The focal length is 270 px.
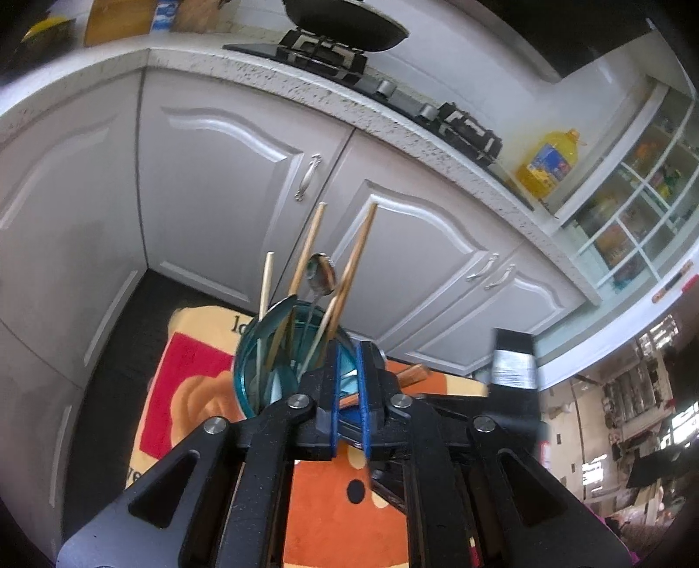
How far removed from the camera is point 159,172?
1.531ft

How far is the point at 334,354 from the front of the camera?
0.11 m

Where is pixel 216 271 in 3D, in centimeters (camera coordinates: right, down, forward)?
(-37.1, -4.3, 71.1)

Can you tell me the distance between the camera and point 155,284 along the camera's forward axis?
766mm

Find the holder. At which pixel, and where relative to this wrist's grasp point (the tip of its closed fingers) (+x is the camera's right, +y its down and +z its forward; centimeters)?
(245, 372), offset (-8.2, 3.5, 7.2)

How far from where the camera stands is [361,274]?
0.66m

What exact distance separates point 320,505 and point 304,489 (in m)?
0.03

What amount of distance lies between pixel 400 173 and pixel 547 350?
881mm

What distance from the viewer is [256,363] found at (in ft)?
0.73

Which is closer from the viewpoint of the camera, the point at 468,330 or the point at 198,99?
the point at 198,99

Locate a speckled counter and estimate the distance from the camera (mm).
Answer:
(305, 83), 318 mm

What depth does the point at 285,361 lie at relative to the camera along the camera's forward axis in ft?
0.83

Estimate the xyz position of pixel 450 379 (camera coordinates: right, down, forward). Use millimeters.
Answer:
(192, 170, 448)

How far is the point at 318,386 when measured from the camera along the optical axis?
89mm

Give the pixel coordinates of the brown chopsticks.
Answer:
[413, 374]

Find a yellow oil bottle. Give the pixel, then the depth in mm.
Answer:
[545, 161], 712 mm

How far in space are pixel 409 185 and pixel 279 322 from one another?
36.9cm

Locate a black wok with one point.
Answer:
(344,26)

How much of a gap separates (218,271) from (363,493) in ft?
2.17

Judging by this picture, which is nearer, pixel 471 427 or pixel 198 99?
pixel 471 427

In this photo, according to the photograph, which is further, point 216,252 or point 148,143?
point 216,252

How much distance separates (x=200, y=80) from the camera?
0.32 m
